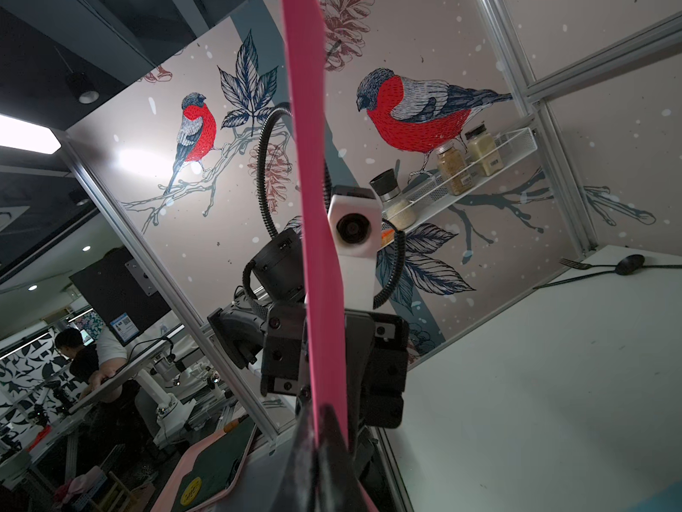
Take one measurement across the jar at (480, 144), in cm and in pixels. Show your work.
Actual span ≈ 10.5 cm
Edges: (472, 130), (496, 171)
Span in pixels = √((496 − 472)² + (171 − 130)²) = 48 px
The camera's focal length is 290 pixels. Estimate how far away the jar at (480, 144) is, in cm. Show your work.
Distance = focal length × actual span ÷ span in pixels = 290 × 10.5 ÷ 48 = 63.4 cm
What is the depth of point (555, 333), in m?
0.61
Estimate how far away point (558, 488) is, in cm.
40.3
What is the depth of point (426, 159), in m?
0.76
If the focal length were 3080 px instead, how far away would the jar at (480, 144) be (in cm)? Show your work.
Distance = focal length × actual span ÷ span in pixels = 3080 × 10.5 ÷ 48 = 673.8 cm
